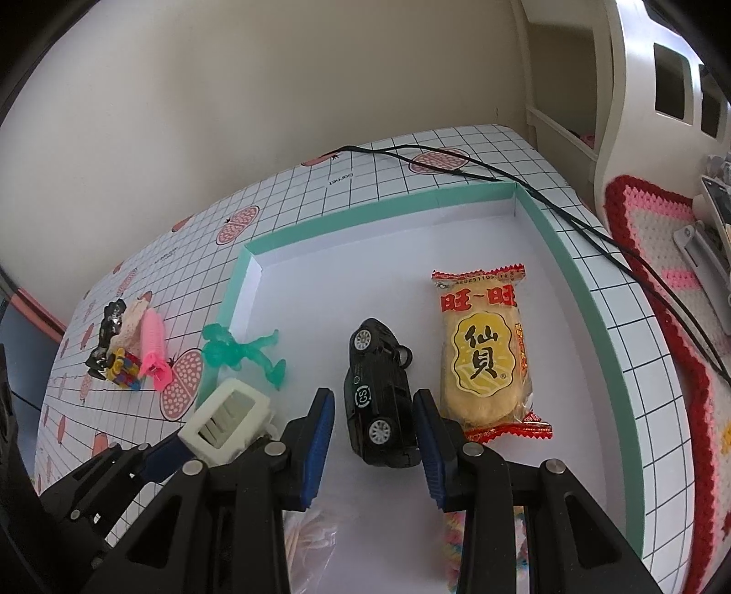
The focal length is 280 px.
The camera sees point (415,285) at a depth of 17.7 centimeters.
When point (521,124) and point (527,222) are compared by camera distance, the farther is point (521,124).
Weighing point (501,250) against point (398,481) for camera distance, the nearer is point (398,481).
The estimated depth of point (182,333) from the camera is 23.4 centimeters.
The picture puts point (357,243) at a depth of 21.3 centimeters.
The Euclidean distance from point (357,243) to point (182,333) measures 19.3 centimeters.
